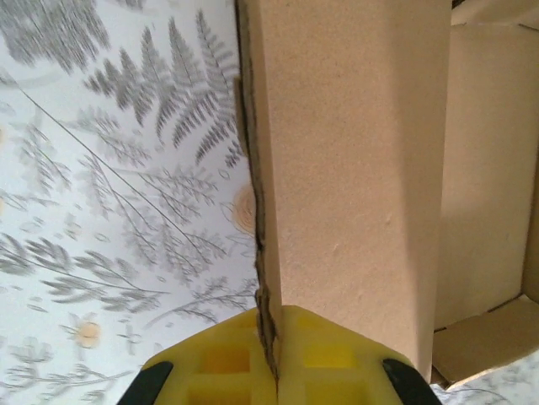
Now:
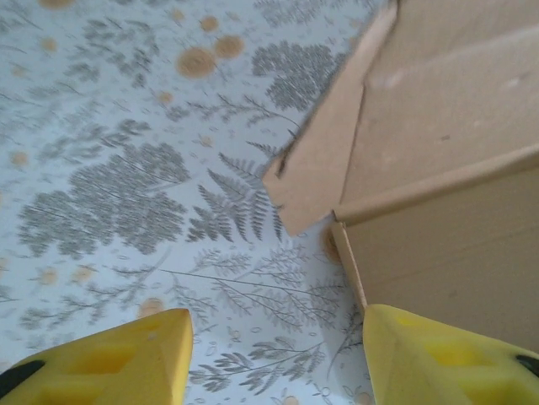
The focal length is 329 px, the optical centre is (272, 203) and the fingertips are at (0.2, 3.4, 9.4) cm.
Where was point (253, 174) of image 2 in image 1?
[220, 67]
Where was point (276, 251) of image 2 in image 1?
[184, 171]
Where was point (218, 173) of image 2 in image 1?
[181, 33]
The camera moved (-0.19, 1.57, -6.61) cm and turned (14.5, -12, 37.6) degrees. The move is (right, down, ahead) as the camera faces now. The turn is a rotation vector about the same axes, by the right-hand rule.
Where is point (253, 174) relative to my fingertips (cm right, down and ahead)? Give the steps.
In image 1: (220, 67)
Lens distortion: small
With the camera's turn undone = (220, 67) rotated by (-14.5, 12, -37.6) degrees = (245, 187)
Disparity in y = 187 - 174 = 13 px
Pixels from centre = 187 - 203 = -16 px
Depth = (focal length · move down - pixels from centre · move ahead) / disparity = (329 · 1.57 - (-16) · (-6.61)) / 13 = (516.53 - 105.76) / 13 = 410.77 / 13 = 31.6 cm
Right of the camera = (x - centre x) · depth / focal length = (253 - 272) · 31.6 / 329 = -1.8 cm
Down from the camera = (y - centre y) · depth / focal length = (174 - 203) · 31.6 / 329 = -2.8 cm
Offset = (right, down, depth) - fingertips = (-1.8, -2.8, 31.6) - (0.2, 3.4, 9.4) = (-2.0, -6.2, 22.2) cm
Is that point where the fingertips would close? no
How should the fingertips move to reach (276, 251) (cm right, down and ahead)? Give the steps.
In image 1: (184, 171)
Lens distortion: small
With the camera's turn undone = (184, 171) rotated by (-14.5, 12, -37.6) degrees = (275, 287)
Disparity in y = 287 - 251 = 36 px
Pixels from centre = 287 - 203 = 84 px
Depth = (focal length · move down - pixels from centre · move ahead) / disparity = (329 · 1.57 - 84 · (-6.61)) / 36 = (516.53 - (-555.24)) / 36 = 1071.77 / 36 = 29.8 cm
Right of the camera = (x - centre x) · depth / focal length = (276 - 272) · 29.8 / 329 = 0.4 cm
Down from the camera = (y - centre y) · depth / focal length = (251 - 203) · 29.8 / 329 = 4.3 cm
Offset = (right, down, depth) - fingertips = (0.4, 4.3, 29.8) - (0.2, 3.4, 9.4) = (0.2, 0.9, 20.4) cm
Is that point where the fingertips would close? no
